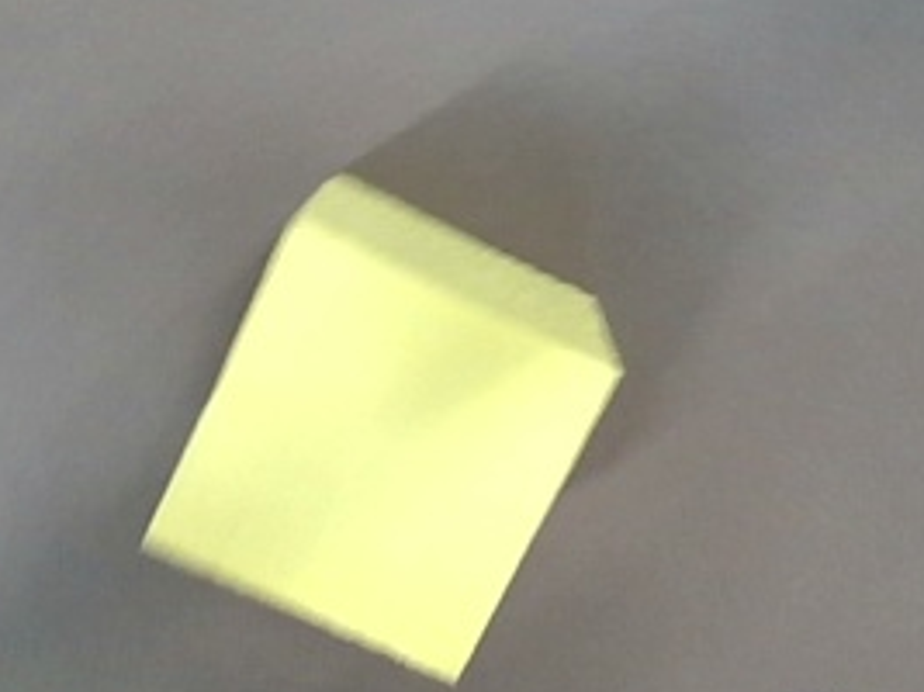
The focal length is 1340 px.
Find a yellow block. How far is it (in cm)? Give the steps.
Pixel: (410, 396)
Edges: (231, 356), (544, 510)
Size in pixels = sqrt((544 - 231)**2 + (510 - 356)**2) = 349 px
Real size ~ 5.8 cm
Distance = focal length * real size / size in pixels = 1340 * 5.8 / 349 = 22.3 cm
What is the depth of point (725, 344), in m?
0.279
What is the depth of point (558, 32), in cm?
27.0
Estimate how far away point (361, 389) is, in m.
0.221
